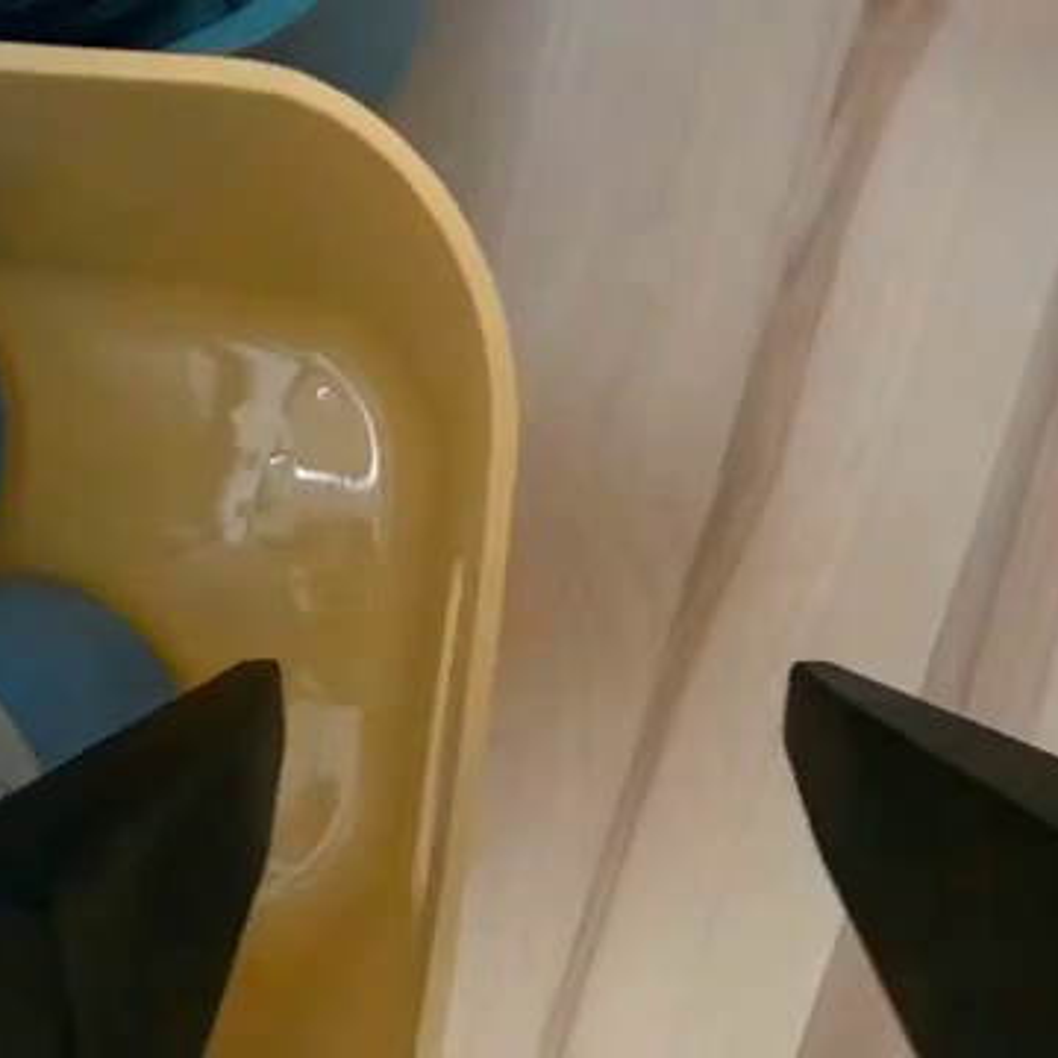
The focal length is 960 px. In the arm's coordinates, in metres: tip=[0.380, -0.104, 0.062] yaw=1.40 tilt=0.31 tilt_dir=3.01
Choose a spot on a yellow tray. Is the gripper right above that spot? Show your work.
Yellow tray: at (330, 407)
Spot straight below the gripper: (527, 628)
Offset right in the picture ≈ -0.035 m
Offset up in the picture ≈ 0.041 m
Picture right, in the arm's axes = (cos(yaw), sin(yaw)) = (cos(1.40), sin(1.40)) = (0.170, 0.985)
Picture up, in the arm's axes = (-sin(yaw), cos(yaw)) = (-0.985, 0.170)
Move = offset right × picture right + offset up × picture up = -0.035 × (0.170, 0.985) + 0.041 × (-0.985, 0.170) = (-0.046, -0.028) m
Goal = tip + move = (0.380, -0.104) + (-0.046, -0.028) = (0.334, -0.132) m
Length of the move = √((-0.046)² + (-0.028)²) = 0.054 m
Lined up (within 0.02 m)? 0.054 ≥ 0.02, so no
